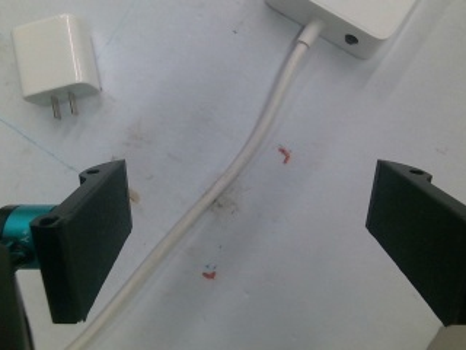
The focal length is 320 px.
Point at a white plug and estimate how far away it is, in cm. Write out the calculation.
Position in the image: (53, 45)
Opposite edges: (45, 19), (65, 99)
Size in pixels = √((65 − 45)² + (99 − 19)²) = 82 px
Real size ≈ 5.2 cm
Distance from the camera = focal length × real size / size in pixels = 320 × 5.2 / 82 = 20.3 cm
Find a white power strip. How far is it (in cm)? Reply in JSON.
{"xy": [363, 22], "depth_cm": 18.6}
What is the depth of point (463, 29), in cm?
20.9
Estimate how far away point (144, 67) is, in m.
0.23
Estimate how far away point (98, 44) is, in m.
0.23
